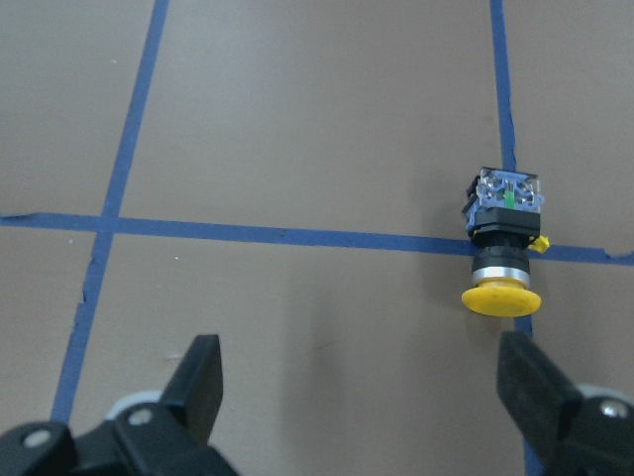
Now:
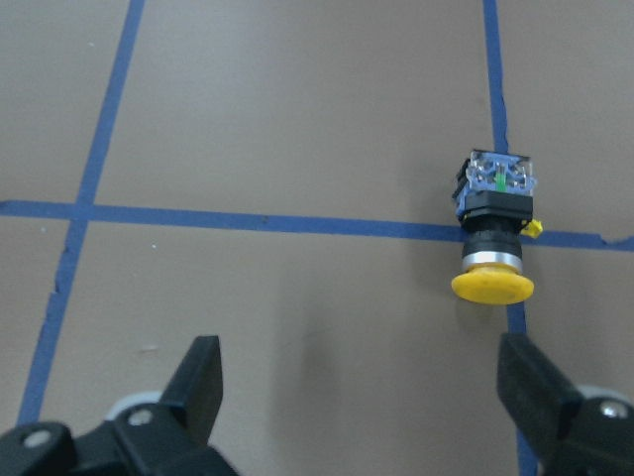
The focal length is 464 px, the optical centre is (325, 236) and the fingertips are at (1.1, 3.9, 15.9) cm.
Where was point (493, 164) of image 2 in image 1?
[502, 181]
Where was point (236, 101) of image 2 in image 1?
[253, 118]
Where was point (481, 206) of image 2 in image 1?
[491, 222]
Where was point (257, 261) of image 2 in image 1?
[274, 273]
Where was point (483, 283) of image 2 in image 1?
[492, 297]
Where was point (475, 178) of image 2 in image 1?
[485, 195]
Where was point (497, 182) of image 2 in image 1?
[506, 199]
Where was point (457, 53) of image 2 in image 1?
[466, 71]
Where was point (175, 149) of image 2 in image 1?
[196, 164]
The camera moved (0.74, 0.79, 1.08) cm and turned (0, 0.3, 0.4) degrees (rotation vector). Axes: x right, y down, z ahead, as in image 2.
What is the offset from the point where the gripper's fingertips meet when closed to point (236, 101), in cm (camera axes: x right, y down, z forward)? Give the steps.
In image 1: (253, 118)
Lens distortion: small
Corrected for the turn = (253, 118) rotated by (0, -0.3, -0.4) degrees = (250, 118)
Parallax in y = 118 − 101 = 17 px
Pixels from centre = 118 − 236 = -118 px
Depth = (focal length × move down − pixels from centre × move ahead) ÷ parallax = (464 × 0.79 − (-118) × 1.08) ÷ 17 = (366.56 − (-127.44)) ÷ 17 = 494 ÷ 17 = 29.1 cm
Right of the camera = (x − centre x) × depth ÷ focal length = (236 − 325) × 29.1 ÷ 464 = -5.6 cm
Down from the camera = (y − centre y) × depth ÷ focal length = (101 − 236) × 29.1 ÷ 464 = -8.5 cm
From the fingertips = (right, down, depth) − fingertips = (-5.6, -8.5, 29.1) − (1.1, 3.9, 15.9) = (-6.7, -12.4, 13.2) cm
Between the fingers? no
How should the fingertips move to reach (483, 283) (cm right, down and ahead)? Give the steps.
In image 1: (492, 297)
Lens distortion: small
Corrected for the turn = (492, 297) rotated by (0, -0.3, -0.4) degrees = (490, 296)
Parallax in y = 296 − 283 = 13 px
Pixels from centre = 296 − 236 = 60 px
Depth = (focal length × move down − pixels from centre × move ahead) ÷ parallax = (464 × 0.79 − 60 × 1.08) ÷ 13 = (366.56 − 64.8) ÷ 13 = 301.76 ÷ 13 = 23.2 cm
Right of the camera = (x − centre x) × depth ÷ focal length = (483 − 325) × 23.2 ÷ 464 = 7.9 cm
Down from the camera = (y − centre y) × depth ÷ focal length = (283 − 236) × 23.2 ÷ 464 = 2.3 cm
From the fingertips = (right, down, depth) − fingertips = (7.9, 2.3, 23.2) − (1.1, 3.9, 15.9) = (6.8, -1.6, 7.3) cm
Between the fingers? no
